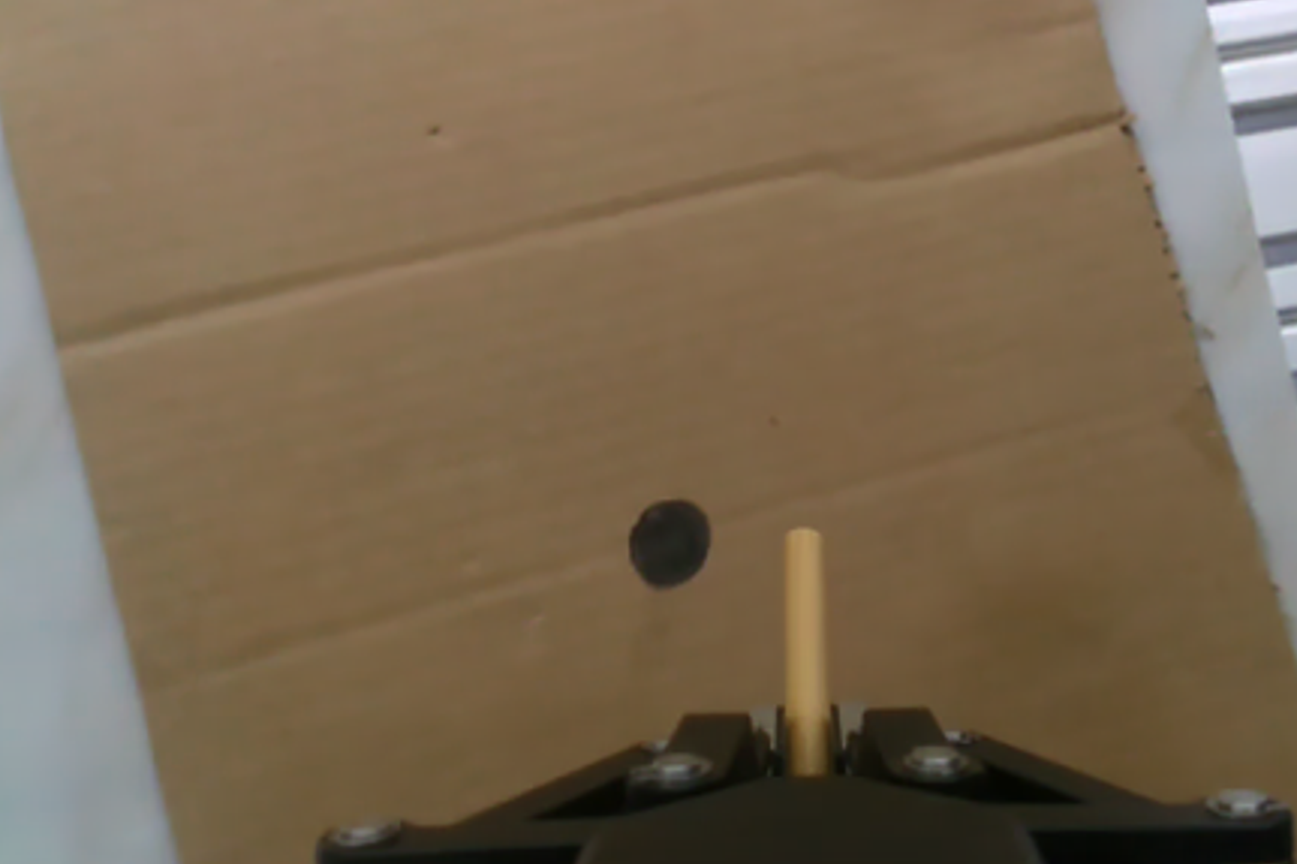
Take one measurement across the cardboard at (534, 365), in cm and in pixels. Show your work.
Real span ≈ 29.5 cm
Edges: (65, 367), (1197, 364)
Span in pixels = √((1197 − 65)² + (367 − 364)²) = 1132 px
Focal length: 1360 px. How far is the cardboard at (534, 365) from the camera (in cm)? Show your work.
Distance from the camera = focal length × real span ÷ span in pixels = 1360 × 29.5 ÷ 1132 = 35.4 cm
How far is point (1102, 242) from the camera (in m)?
0.379
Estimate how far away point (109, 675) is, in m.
0.336
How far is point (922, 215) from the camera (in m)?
0.372
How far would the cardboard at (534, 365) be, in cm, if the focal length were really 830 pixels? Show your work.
Distance from the camera = focal length × real span ÷ span in pixels = 830 × 29.5 ÷ 1132 = 21.6 cm
